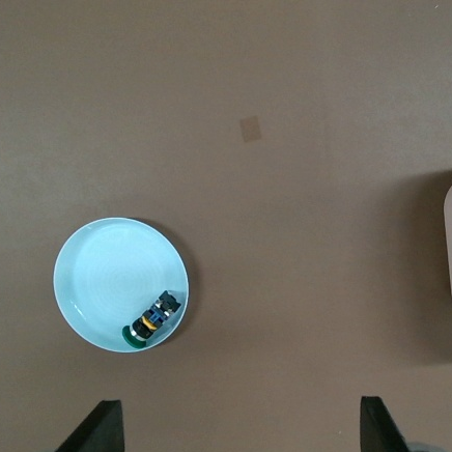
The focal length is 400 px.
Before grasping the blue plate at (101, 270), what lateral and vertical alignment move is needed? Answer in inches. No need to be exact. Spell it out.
Left nine inches, then up zero inches
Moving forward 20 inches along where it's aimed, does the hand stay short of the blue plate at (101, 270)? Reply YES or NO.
NO
